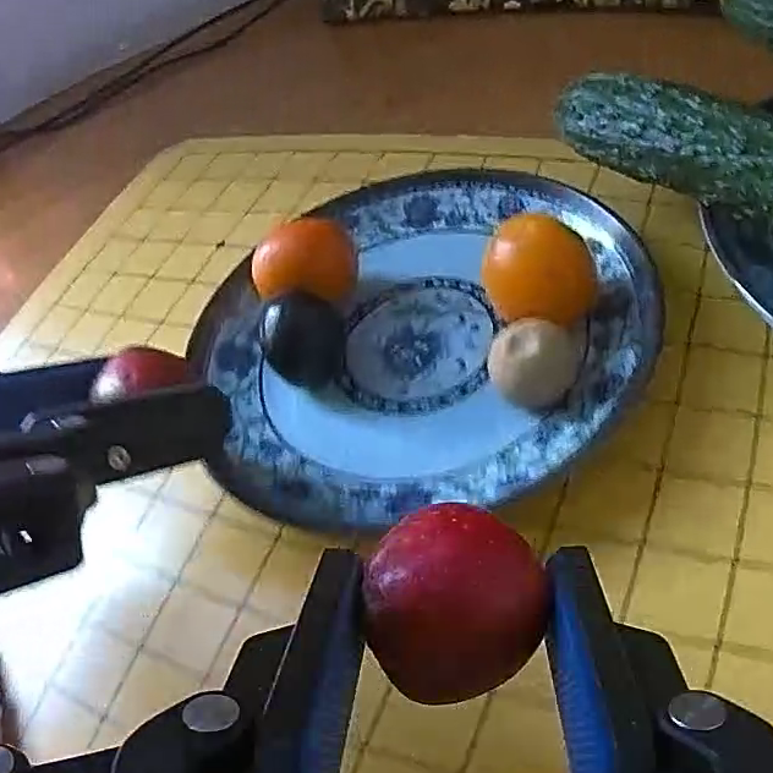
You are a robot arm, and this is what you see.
Is the width of the red tomato at (454, 590) smaller than 5.4 cm? True or false? true
In camera-relative terms, what left/right, up/down and forward/back movement carries the fruit plate at (412, 423) to the position of the red tomato at (454, 590)? 1.2 cm right, 1.7 cm down, 10.8 cm back
